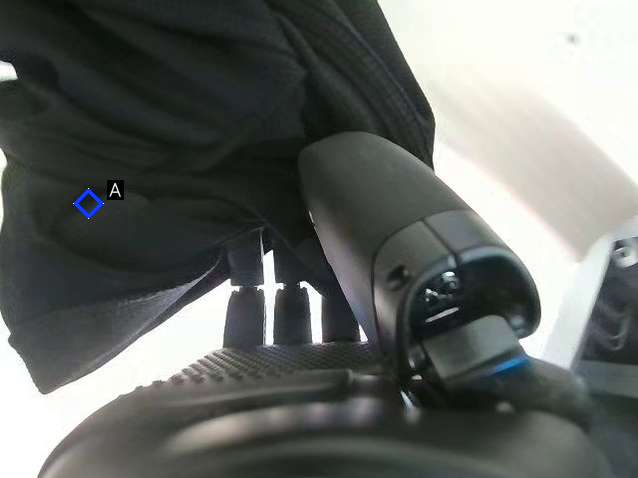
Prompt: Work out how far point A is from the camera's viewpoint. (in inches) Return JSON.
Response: {"answer_in": 3.6}

